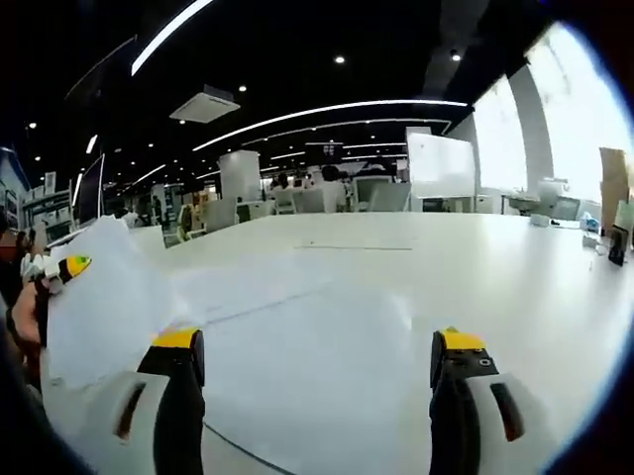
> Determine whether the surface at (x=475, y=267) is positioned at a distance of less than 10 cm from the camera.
no
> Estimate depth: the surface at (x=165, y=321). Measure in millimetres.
198 mm
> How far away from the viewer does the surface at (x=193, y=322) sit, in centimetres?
20.4 cm
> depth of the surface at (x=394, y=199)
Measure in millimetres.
1131 mm
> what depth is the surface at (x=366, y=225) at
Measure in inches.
27.0 in
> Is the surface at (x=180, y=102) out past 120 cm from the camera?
yes
